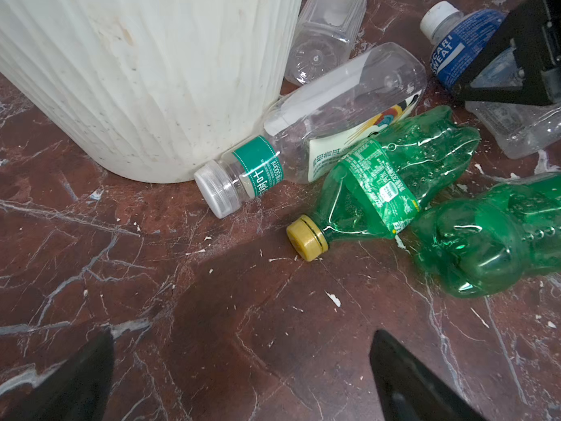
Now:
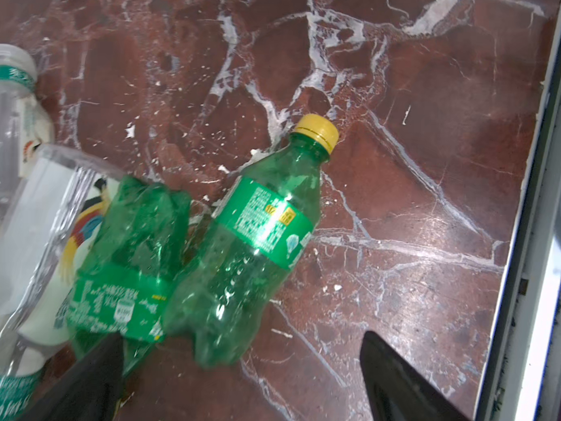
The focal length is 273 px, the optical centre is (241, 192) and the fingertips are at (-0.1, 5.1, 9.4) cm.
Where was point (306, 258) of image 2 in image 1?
[529, 282]
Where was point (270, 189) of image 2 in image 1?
out of view
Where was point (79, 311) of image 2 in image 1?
[360, 164]
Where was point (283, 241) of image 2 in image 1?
out of view
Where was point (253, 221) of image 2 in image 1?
out of view
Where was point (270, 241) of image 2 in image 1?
out of view
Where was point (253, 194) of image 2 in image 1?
out of view
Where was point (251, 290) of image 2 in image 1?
[525, 261]
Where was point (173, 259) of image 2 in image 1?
[436, 190]
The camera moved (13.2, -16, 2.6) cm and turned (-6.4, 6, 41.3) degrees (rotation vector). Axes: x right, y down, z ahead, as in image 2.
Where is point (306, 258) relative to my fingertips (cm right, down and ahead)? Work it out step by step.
Same point in image 1: (529, 282)
Lens distortion: small
Without the rotation = (529, 282) rotated by (6.4, -6, -41.3) degrees = (458, 62)
Shift in y = 62 - 258 = -196 px
Pixels from centre = 62 - 192 = -130 px
Depth = (focal length * move down - pixels from centre * move ahead) / shift = (273 * (-16) - (-130) * 2.6) / (-196) = (-4368 - (-338)) / (-196) = -4030 / (-196) = 20.6 cm
Right of the camera ~ 5.0 cm
Down from the camera ~ 4.7 cm
From the fingertips = (right, down, depth) - fingertips = (5.0, 4.7, 20.6) - (-0.1, 5.1, 9.4) = (5.1, -0.4, 11.2) cm
Between the fingers? no
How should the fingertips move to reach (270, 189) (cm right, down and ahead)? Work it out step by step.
Same point in image 1: out of view, so can't triangulate
Estimated depth ~ 15.8 cm
Right of the camera = (x - centre x) * depth / focal length = (270 - 241) * 15.8 / 273 = 1.7 cm
Down from the camera = (y - centre y) * depth / focal length = (189 - 192) * 15.8 / 273 = -0.2 cm
From the fingertips = (right, down, depth) - fingertips = (1.7, -0.2, 15.8) - (-0.1, 5.1, 9.4) = (1.8, -5.3, 6.4) cm
Between the fingers? no
